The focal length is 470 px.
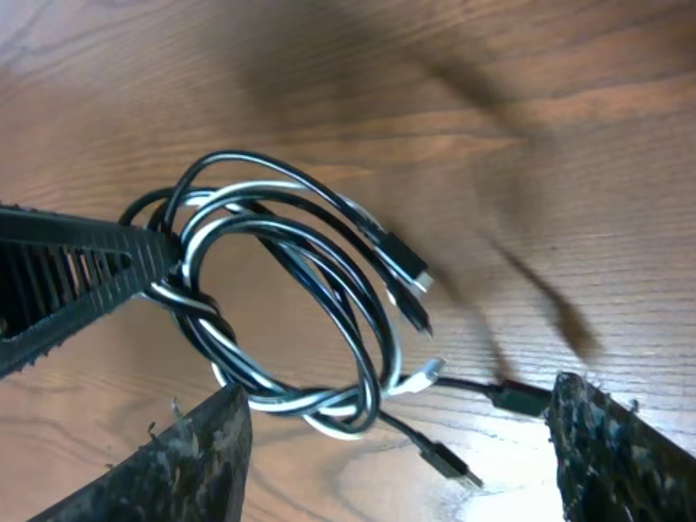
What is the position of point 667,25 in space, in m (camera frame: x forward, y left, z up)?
(0.213, -0.155, 0.114)

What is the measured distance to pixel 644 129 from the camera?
0.221 metres

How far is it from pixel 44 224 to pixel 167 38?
343 millimetres

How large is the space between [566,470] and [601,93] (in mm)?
223

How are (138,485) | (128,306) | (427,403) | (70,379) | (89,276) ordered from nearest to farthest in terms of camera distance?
(138,485)
(89,276)
(427,403)
(128,306)
(70,379)

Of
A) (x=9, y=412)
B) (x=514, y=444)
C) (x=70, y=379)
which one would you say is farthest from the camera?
(x=9, y=412)

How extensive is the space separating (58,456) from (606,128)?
710mm

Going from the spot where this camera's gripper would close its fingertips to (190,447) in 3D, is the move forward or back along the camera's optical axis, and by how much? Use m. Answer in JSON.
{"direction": "back", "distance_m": 0.019}

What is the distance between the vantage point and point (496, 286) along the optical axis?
0.888 feet

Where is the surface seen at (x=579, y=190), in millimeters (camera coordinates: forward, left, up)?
(241, -124, 38)

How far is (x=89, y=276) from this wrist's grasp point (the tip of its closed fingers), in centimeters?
14.0

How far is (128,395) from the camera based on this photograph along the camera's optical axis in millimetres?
520

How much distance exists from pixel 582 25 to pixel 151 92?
39.1 centimetres

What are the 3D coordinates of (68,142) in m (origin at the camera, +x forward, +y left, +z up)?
(0.571, 0.322, 0.137)

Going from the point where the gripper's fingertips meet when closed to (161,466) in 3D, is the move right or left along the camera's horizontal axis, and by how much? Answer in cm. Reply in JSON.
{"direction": "left", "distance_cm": 3.5}

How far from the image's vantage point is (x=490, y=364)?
27.5 cm

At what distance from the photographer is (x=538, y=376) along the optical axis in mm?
258

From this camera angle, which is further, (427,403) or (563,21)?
(427,403)

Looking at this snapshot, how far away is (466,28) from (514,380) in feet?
0.692

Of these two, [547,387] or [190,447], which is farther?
[547,387]

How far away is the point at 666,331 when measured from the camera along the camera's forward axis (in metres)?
0.219

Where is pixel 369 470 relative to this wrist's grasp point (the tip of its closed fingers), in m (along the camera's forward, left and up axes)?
(0.238, -0.007, -0.114)

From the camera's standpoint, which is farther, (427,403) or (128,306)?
(128,306)

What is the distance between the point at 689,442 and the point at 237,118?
14.91 inches

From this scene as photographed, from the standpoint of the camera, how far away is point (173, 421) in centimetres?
47.3

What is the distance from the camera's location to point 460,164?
0.923 ft

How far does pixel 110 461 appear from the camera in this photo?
1.804 feet
